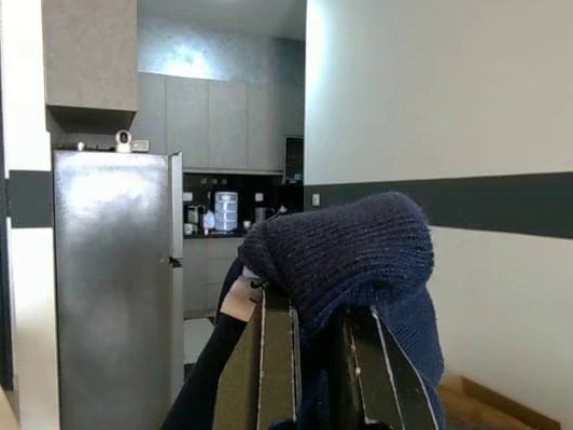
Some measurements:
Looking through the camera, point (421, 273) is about ninety-two millimetres away.
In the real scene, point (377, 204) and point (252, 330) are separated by forty-one millimetres, point to point.
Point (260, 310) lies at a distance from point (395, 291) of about twenty-eight millimetres.
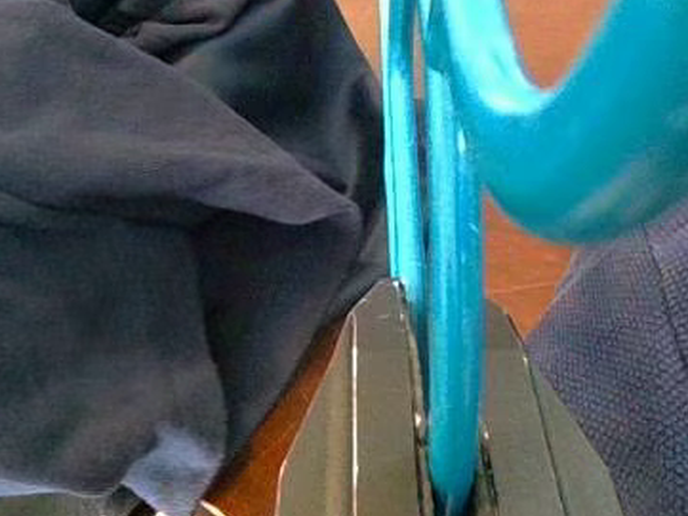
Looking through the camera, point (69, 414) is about two hundred forty-one millimetres away.
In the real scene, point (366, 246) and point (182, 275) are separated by sixty-eight millimetres, point to point.
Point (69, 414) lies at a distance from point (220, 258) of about sixty-eight millimetres.
